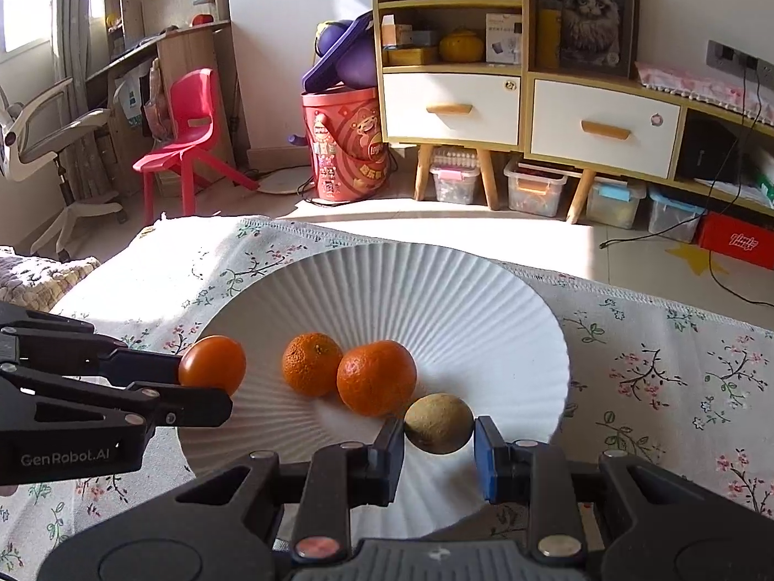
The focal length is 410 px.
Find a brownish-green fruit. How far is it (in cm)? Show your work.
Pixel: (440, 424)
Edge pixels: (439, 393), (439, 454)
Apparent size = 454 - 393 = 61 px
Physical size ≈ 2.2 cm
Depth = focal length · physical size / apparent size = 410 · 2.2 / 61 = 14.8 cm
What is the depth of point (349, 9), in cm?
102.6
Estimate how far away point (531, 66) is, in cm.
82.2
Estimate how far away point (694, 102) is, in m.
0.716
